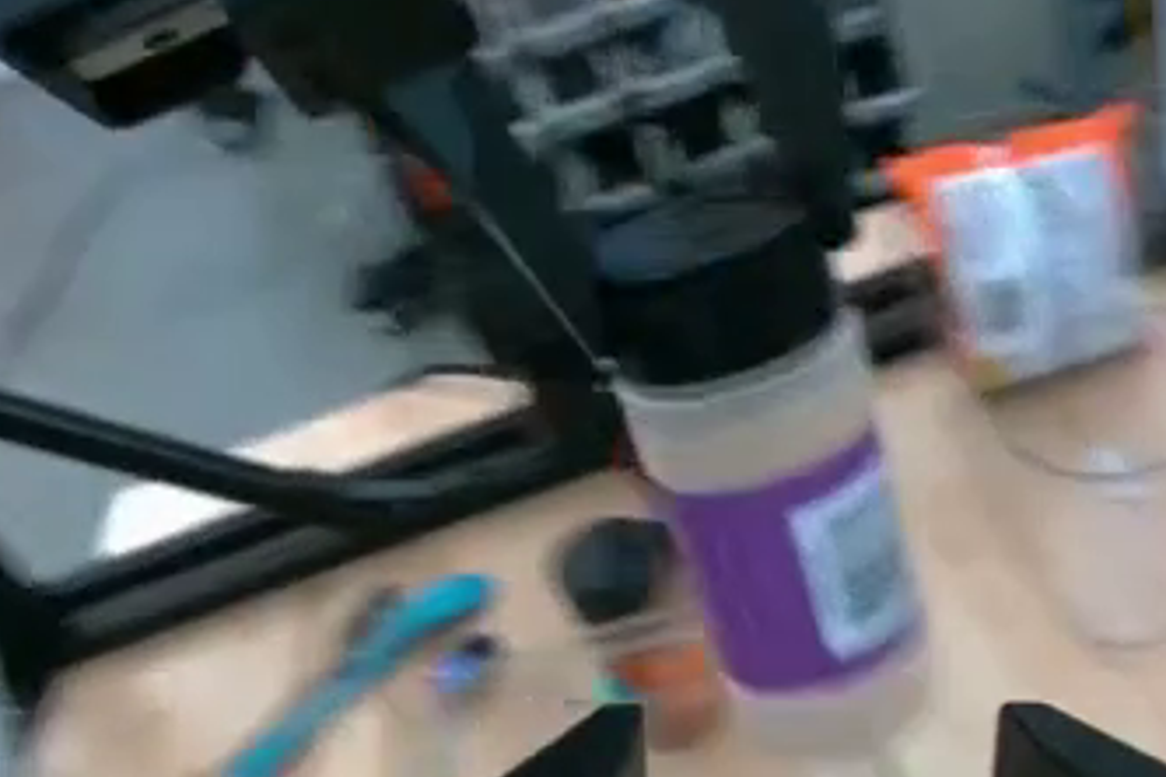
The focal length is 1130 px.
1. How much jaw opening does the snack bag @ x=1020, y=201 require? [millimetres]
99 millimetres
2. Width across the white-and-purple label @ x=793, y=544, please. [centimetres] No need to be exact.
4 centimetres
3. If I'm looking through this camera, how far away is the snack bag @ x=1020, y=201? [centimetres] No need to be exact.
55 centimetres
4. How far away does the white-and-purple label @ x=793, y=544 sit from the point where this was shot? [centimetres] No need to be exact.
21 centimetres
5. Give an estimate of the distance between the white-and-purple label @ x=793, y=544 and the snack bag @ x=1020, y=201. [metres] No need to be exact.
0.41 metres
